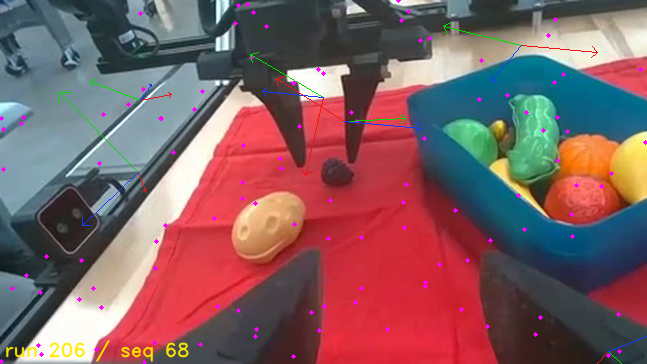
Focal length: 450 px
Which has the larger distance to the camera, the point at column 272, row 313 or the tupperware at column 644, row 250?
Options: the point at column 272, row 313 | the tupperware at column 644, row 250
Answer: the tupperware at column 644, row 250
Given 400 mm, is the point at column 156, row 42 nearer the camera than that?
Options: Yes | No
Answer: No
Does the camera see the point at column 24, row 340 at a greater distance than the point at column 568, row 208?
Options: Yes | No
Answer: Yes
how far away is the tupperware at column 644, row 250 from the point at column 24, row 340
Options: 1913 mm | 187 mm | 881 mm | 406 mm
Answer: 406 mm
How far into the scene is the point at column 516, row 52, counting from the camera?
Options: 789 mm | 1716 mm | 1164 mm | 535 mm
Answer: 535 mm
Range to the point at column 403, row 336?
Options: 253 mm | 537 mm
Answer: 253 mm
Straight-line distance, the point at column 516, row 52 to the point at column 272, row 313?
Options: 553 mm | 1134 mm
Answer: 553 mm
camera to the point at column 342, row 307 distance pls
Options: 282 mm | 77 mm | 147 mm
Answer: 282 mm
